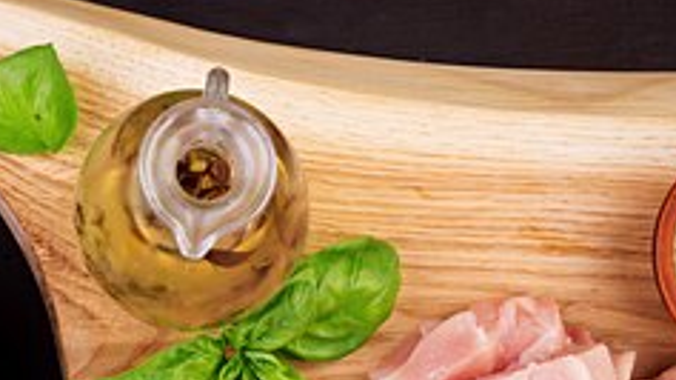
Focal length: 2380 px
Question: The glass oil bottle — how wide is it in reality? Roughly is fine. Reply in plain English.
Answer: In reality, the glass oil bottle is 76 mm wide.

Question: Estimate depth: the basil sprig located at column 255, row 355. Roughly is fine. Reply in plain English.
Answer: As far as I can tell, the basil sprig located at column 255, row 355 is 802 mm from the camera.

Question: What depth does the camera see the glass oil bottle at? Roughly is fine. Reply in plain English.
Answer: From where the picture was taken, the glass oil bottle is about 750 mm away.

